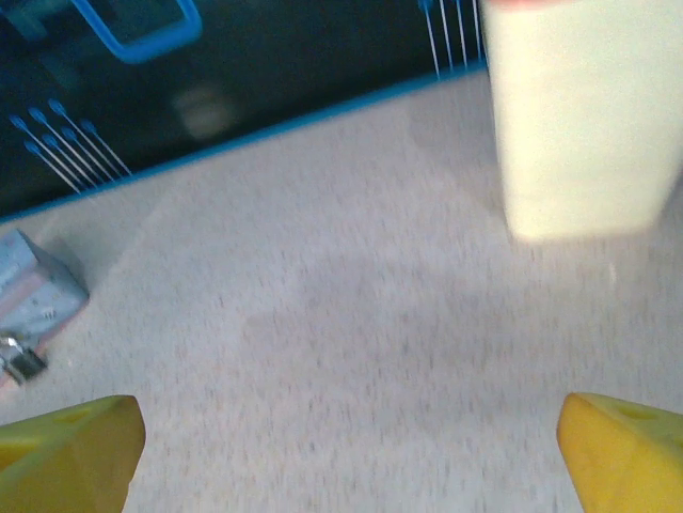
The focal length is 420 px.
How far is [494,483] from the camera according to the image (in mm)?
261

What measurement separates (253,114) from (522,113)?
0.440 meters

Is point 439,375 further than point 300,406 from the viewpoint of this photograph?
No

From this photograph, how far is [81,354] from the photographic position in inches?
17.90

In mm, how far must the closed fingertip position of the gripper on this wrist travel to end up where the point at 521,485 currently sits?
221

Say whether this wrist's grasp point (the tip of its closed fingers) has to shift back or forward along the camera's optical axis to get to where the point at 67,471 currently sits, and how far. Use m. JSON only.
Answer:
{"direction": "back", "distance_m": 0.022}

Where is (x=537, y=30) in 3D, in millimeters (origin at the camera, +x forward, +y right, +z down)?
(210, 99, -117)

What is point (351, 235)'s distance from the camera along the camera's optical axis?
1.396 ft

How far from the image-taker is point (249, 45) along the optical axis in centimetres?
52.7

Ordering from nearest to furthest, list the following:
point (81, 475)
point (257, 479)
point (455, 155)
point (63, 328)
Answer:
point (81, 475) → point (257, 479) → point (455, 155) → point (63, 328)

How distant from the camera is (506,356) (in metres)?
0.304

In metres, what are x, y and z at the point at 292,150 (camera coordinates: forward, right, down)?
(0.549, -0.066, -0.145)

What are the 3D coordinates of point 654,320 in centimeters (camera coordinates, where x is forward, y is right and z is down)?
(28.5, 21.5, 4.1)

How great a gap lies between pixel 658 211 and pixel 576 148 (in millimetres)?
105

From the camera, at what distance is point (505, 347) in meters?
0.308

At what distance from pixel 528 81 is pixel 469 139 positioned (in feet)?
0.721

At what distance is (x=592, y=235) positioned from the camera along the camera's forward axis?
335 mm

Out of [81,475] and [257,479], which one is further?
[257,479]

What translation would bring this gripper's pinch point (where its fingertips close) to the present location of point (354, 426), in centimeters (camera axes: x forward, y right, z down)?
(21.8, 0.7, 8.9)

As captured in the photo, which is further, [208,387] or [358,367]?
[208,387]

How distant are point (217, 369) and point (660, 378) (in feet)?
1.117

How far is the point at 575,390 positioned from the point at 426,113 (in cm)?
35.0

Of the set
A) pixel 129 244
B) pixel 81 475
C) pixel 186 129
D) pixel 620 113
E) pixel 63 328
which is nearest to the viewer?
pixel 81 475

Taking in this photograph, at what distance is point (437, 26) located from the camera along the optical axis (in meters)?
0.511

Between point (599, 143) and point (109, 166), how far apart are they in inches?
26.75

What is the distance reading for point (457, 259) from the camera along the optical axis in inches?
14.44

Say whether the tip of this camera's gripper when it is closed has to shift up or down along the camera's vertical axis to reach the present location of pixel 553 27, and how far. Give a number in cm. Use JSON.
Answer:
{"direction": "up", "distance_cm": 15.1}
